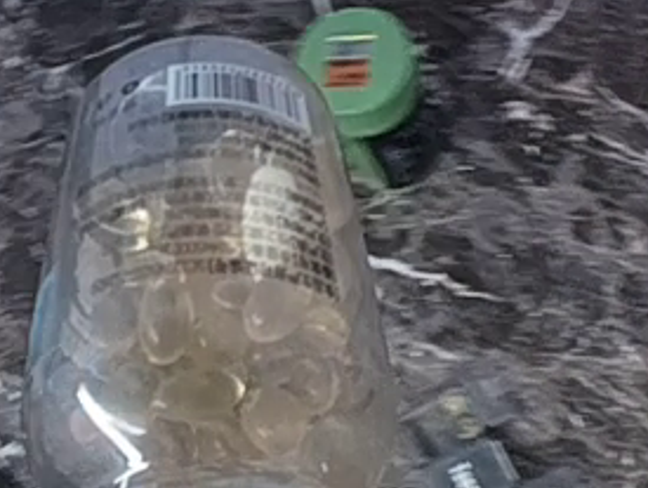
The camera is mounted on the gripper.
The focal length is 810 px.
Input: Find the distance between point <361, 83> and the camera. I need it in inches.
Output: The depth is 13 inches.
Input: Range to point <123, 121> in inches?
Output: Depth: 5 inches.
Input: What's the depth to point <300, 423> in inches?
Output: About 3 inches from the camera.
